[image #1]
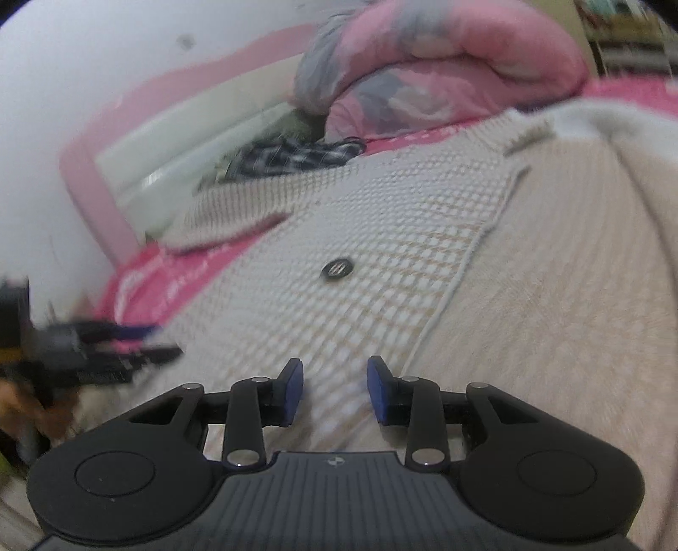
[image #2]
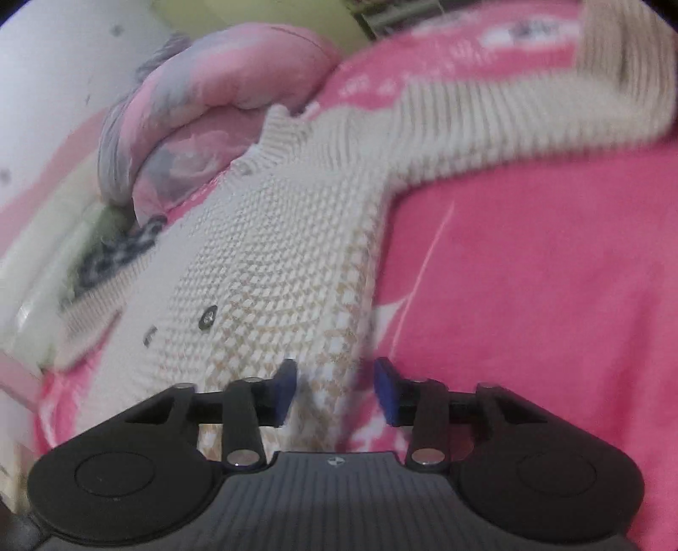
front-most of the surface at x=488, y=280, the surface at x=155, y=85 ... The surface at x=488, y=280
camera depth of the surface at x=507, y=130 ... 217 mm
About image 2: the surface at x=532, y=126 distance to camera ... 205 mm
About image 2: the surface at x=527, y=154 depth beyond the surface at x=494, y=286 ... 39 mm
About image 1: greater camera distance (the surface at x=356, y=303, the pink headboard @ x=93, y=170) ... The pink headboard @ x=93, y=170
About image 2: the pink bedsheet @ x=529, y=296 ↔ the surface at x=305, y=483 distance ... 147 mm
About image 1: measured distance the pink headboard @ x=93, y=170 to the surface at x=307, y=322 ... 1093 mm
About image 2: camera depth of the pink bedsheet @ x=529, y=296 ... 147 mm
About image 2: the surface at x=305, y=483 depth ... 53 mm
